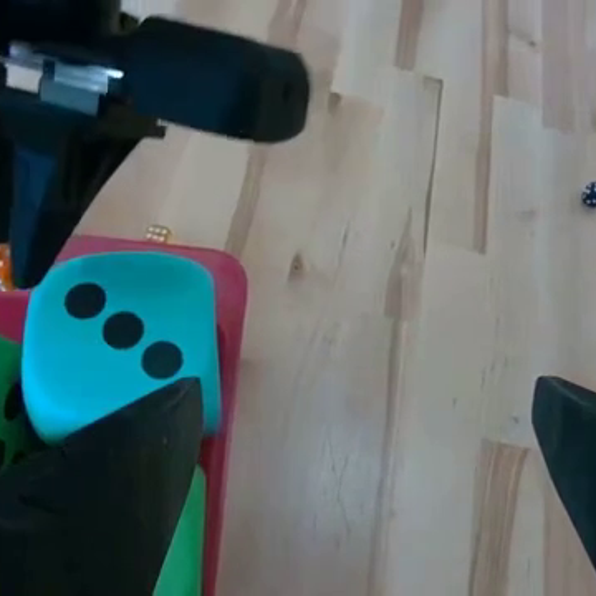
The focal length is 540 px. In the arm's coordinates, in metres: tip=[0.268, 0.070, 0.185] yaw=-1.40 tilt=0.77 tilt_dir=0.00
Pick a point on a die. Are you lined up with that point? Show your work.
Die: pixel (118, 338)
Where the gripper would land if lowered straight down: (283, 482)
Gap right in the picture ~ -0.079 m
Gap up in the picture ~ 0.049 m
Picture right, in the arm's axes = (cos(yaw), sin(yaw)) = (cos(-1.40), sin(-1.40)) = (0.170, -0.985)
Picture up, in the arm's axes = (-sin(yaw), cos(yaw)) = (0.985, 0.170)
Move = gap right * picture right + gap up * picture up = -0.079 * (0.170, -0.985) + 0.049 * (0.985, 0.170) = (0.035, 0.086) m
New position = tip + move = (0.268, 0.070) + (0.035, 0.086) = (0.303, 0.156) m
Length of the move = sqrt(0.035**2 + 0.086**2) = 0.093 m
Lined up (within 0.02 m)? 0.093 >= 0.02, so no
